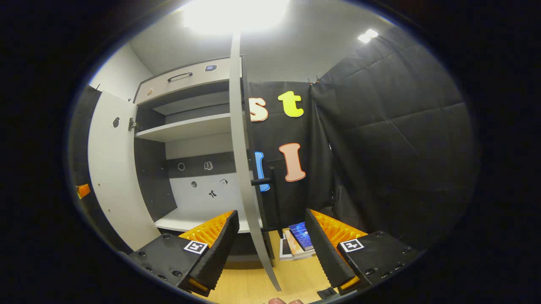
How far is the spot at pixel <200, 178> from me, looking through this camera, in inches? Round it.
25in

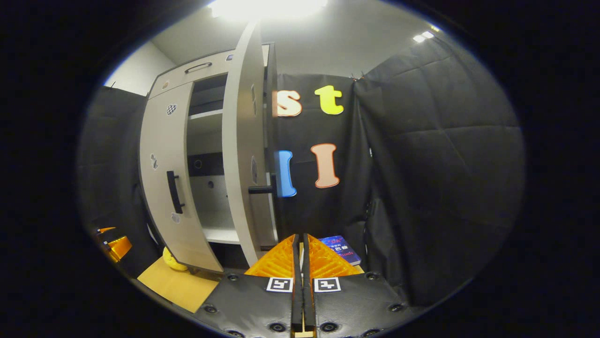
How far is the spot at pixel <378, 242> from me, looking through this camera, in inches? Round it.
33in

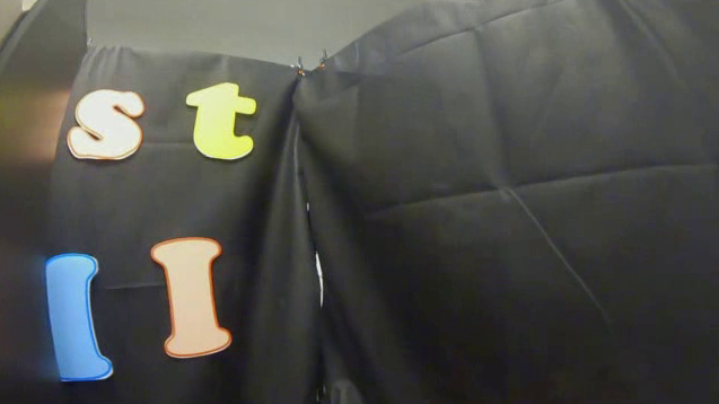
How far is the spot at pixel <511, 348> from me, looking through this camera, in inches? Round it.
18in

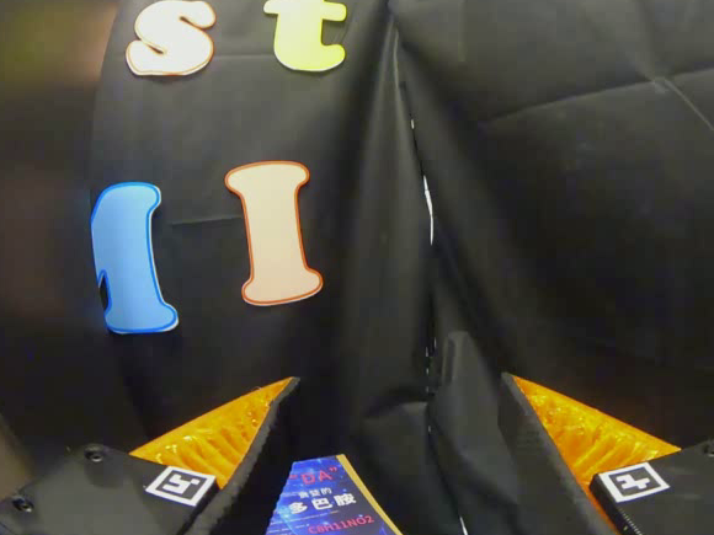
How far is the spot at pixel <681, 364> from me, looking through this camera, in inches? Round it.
13in

